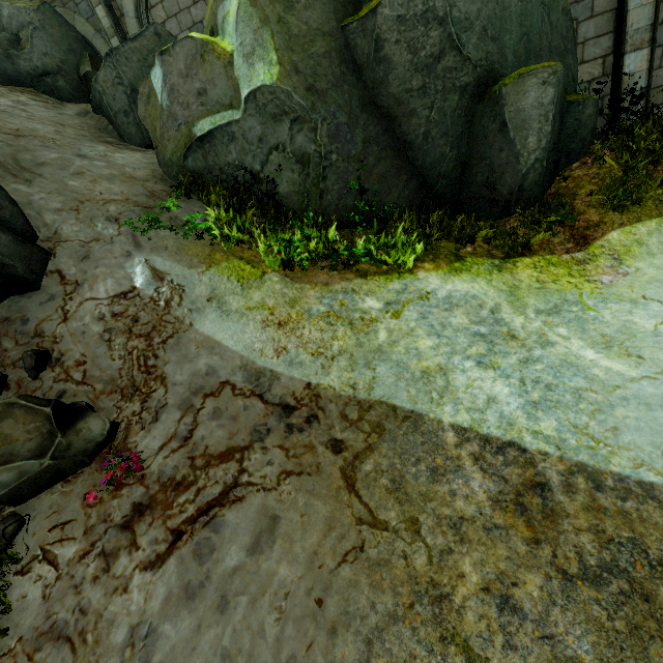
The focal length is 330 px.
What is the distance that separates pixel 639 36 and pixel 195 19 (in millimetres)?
11815

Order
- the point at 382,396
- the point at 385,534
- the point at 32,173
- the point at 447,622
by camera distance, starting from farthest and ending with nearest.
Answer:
the point at 32,173 > the point at 382,396 > the point at 385,534 > the point at 447,622

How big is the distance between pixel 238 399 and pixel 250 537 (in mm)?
1502

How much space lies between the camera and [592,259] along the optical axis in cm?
505

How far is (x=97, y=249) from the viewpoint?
550 centimetres

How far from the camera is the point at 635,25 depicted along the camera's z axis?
279 inches

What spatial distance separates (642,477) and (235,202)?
23.7ft

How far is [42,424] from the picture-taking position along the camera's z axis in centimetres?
352

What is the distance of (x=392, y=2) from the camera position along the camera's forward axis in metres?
5.62

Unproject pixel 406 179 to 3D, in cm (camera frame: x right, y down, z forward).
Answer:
(157, -317, 692)

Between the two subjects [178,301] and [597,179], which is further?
[597,179]

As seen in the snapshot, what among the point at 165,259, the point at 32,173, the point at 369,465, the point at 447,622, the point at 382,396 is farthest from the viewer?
the point at 32,173

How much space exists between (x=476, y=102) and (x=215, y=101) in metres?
5.09

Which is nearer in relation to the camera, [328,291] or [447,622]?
[447,622]

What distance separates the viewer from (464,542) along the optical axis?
9.25ft

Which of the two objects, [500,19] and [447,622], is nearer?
[447,622]

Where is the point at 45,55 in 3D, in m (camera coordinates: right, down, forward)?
(-8.66, -8.35, 10.02)

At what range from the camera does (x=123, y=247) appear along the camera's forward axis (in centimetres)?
560

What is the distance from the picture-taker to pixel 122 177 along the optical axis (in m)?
6.84

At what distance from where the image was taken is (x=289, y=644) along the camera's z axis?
2.63 metres

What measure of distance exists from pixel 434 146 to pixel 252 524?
715 centimetres

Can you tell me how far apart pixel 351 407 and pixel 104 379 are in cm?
321

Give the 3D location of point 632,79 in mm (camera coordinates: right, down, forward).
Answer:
(6773, -5677, 7461)
